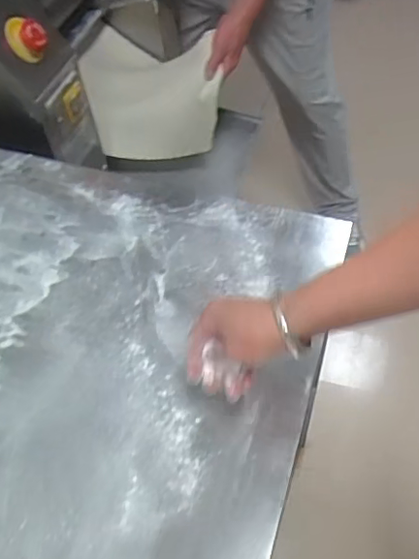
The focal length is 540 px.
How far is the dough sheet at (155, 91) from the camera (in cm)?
107.2
